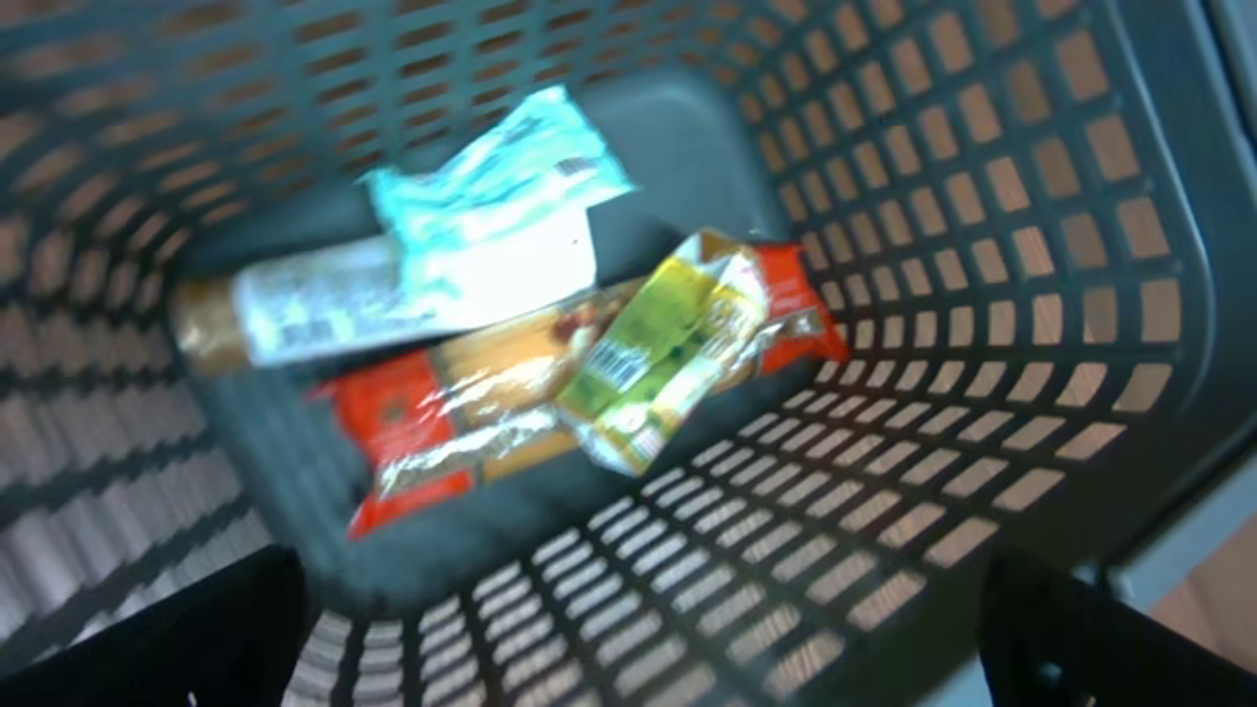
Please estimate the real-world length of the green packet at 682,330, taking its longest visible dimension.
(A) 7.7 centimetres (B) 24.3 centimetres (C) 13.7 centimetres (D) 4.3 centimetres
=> (C) 13.7 centimetres
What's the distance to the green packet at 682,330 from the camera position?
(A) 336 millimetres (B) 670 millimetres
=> (A) 336 millimetres
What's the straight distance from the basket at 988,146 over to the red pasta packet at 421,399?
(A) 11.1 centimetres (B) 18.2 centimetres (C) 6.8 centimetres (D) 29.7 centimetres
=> (D) 29.7 centimetres
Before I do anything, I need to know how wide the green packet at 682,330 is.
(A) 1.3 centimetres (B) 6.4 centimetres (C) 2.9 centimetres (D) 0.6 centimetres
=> (B) 6.4 centimetres
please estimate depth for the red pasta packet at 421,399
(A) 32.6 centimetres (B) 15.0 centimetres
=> (A) 32.6 centimetres
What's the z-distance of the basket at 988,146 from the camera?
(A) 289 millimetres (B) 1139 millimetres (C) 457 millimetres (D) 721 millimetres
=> (A) 289 millimetres
